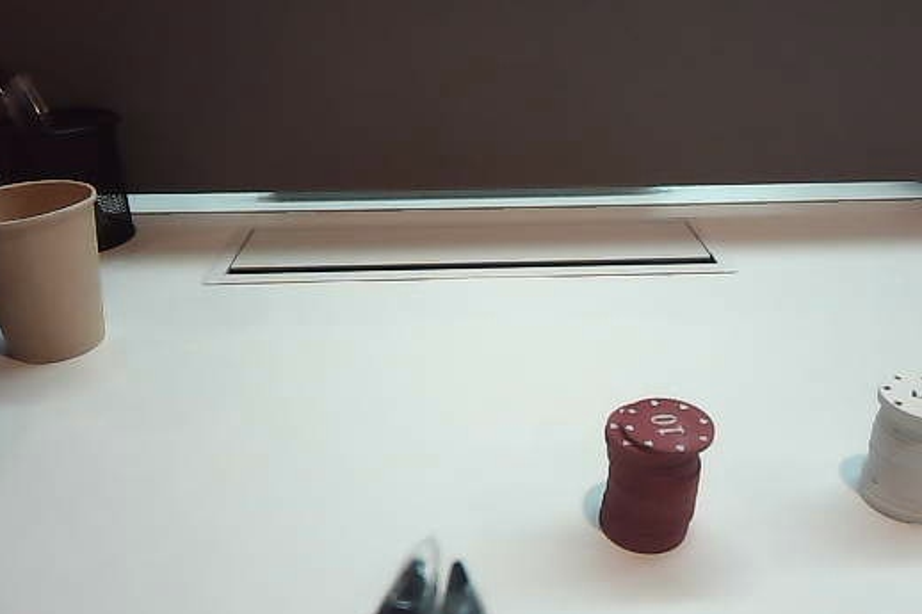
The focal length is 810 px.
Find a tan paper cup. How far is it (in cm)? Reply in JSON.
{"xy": [27, 234], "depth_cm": 45.1}
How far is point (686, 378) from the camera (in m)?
0.474
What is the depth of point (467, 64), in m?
0.671
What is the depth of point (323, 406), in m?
0.445
